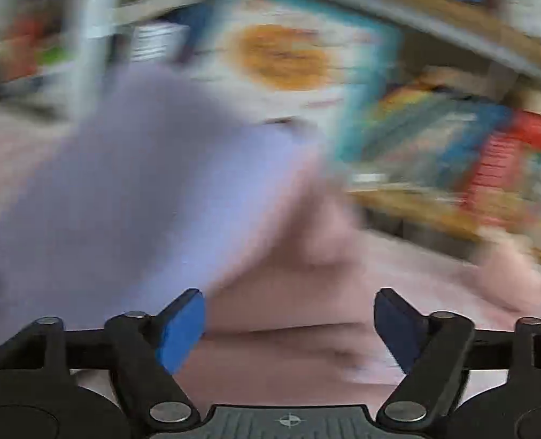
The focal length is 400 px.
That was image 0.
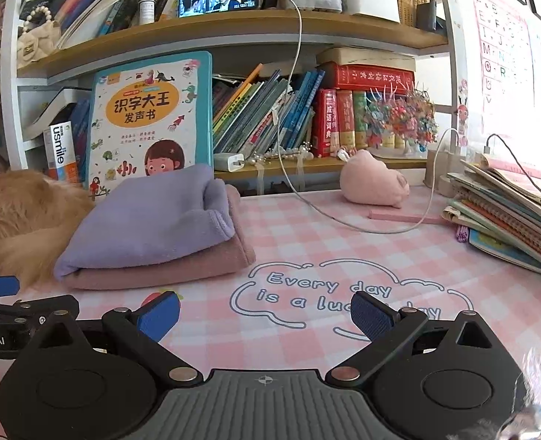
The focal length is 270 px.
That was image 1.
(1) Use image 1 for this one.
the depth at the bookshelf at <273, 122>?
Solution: 518 mm
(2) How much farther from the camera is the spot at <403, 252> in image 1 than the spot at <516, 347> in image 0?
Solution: 204 mm
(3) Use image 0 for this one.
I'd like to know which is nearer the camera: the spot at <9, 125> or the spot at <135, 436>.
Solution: The spot at <135, 436>
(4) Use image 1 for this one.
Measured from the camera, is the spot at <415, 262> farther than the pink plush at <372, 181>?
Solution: No
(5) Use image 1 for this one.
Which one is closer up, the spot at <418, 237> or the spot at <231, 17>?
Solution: The spot at <418, 237>
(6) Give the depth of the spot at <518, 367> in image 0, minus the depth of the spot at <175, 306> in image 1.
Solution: -50 mm
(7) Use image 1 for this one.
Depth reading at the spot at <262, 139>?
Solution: 524 mm
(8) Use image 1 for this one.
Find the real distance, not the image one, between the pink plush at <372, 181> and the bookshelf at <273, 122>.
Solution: 239 mm
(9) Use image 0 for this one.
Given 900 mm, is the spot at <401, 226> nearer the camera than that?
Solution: Yes
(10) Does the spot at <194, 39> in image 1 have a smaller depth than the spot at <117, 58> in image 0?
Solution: Yes
